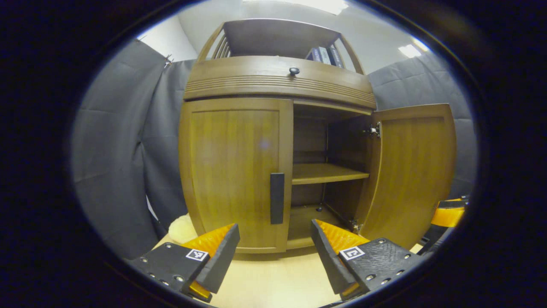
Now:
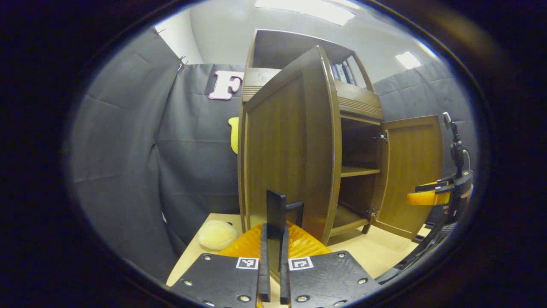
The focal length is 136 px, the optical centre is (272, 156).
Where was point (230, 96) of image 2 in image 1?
hidden
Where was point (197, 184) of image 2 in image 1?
[179, 179]
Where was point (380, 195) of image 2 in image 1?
[366, 206]
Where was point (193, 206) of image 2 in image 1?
[176, 200]
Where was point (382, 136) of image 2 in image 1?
[373, 129]
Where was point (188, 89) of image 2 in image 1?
[171, 85]
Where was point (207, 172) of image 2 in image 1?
hidden
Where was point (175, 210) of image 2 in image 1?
[161, 204]
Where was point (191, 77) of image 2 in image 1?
[175, 74]
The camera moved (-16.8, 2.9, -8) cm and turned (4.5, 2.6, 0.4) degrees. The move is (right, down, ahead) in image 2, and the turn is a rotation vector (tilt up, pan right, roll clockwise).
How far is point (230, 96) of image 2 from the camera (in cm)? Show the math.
In image 1: hidden, so can't triangulate
Estimated depth: about 93.0 cm
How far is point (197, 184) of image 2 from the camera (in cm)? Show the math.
In image 1: (179, 179)
Lens distortion: too large to triangulate
Estimated depth: about 79.8 cm
